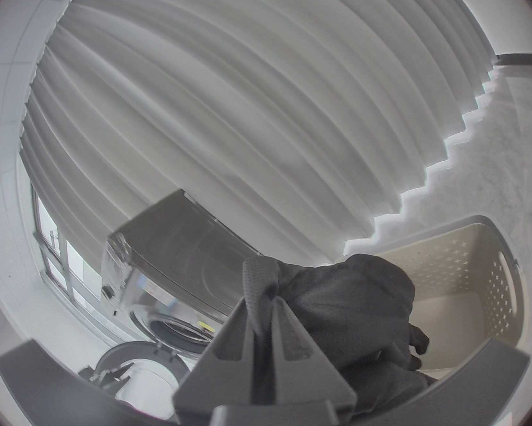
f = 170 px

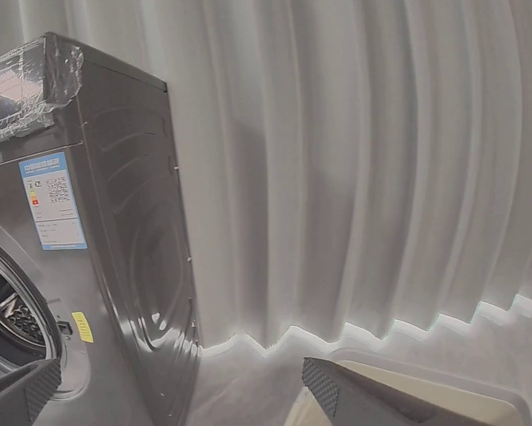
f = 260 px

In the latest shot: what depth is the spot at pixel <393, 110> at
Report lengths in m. 0.657 meters, roughly.
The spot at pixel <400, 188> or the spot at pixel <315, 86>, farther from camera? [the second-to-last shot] It's the spot at pixel <400, 188>.
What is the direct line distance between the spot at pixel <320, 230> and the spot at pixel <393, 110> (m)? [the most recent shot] Around 0.371 meters.
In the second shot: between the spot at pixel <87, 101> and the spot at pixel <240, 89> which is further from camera Looks like the spot at pixel <240, 89>.
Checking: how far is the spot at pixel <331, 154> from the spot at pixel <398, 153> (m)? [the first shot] Around 0.317 meters.
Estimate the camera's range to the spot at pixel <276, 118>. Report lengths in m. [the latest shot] It's 0.620 meters away.
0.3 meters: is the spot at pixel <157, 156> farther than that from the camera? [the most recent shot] yes
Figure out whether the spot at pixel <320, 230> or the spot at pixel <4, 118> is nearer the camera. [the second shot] I'd say the spot at pixel <4, 118>.
